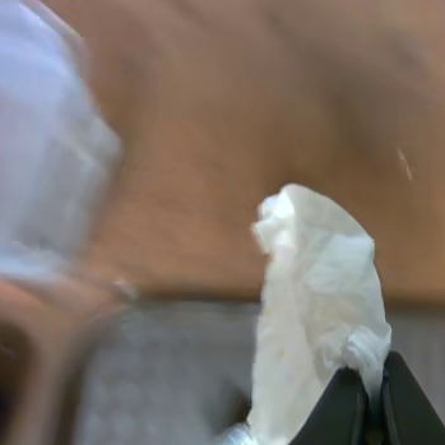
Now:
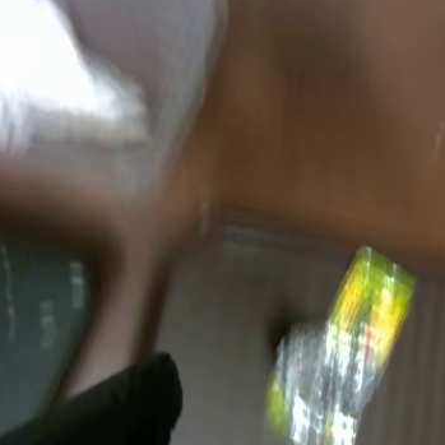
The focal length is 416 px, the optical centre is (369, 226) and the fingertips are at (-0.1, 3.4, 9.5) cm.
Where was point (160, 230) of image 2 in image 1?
[72, 325]
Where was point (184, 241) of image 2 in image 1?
[99, 332]
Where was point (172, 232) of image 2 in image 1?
[85, 326]
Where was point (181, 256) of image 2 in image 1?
[99, 350]
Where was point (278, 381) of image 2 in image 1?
out of view
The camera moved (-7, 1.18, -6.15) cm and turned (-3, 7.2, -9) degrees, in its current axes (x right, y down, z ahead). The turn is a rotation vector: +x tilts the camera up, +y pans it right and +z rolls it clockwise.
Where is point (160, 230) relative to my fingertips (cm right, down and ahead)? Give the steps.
Match in image 1: (72, 325)
Lens distortion: small
With the camera's turn undone = (72, 325) rotated by (3, -7.2, 9) degrees = (-24, 255)
Shift in x = -24 - 160 = -184 px
Pixels from centre = -24 - 369 = -393 px
Depth = (focal length × move right - pixels from centre × move ahead) / shift = (416 × (-7) - (-393) × (-6.15)) / (-184) = (-2912 - 2416.95) / (-184) = -5328.95 / (-184) = 29.0 cm
Right of the camera ≈ -14.7 cm
Down from the camera ≈ 0.2 cm
From the fingertips = (right, down, depth) - fingertips = (-14.7, 0.2, 29.0) - (-0.1, 3.4, 9.5) = (-14.6, -3.2, 19.5) cm
Between the fingers? no
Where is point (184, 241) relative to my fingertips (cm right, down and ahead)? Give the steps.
Match in image 1: (99, 332)
Lens distortion: small
With the camera's turn undone = (99, 332) rotated by (3, -7.2, 9) degrees = (8, 267)
Shift in x = 8 - 184 = -176 px
Pixels from centre = 8 - 369 = -361 px
Depth = (focal length × move right - pixels from centre × move ahead) / shift = (416 × (-7) - (-361) × (-6.15)) / (-176) = (-2912 - 2220.15) / (-176) = -5132.15 / (-176) = 29.2 cm
Right of the camera = (x - centre x) × depth / focal length = (184 - 369) × 29.2 / 416 = -13.0 cm
Down from the camera = (y - centre y) × depth / focal length = (241 - 226) × 29.2 / 416 = 1.1 cm
From the fingertips = (right, down, depth) - fingertips = (-13.0, 1.1, 29.2) - (-0.1, 3.4, 9.5) = (-12.9, -2.3, 19.7) cm
Between the fingers? no
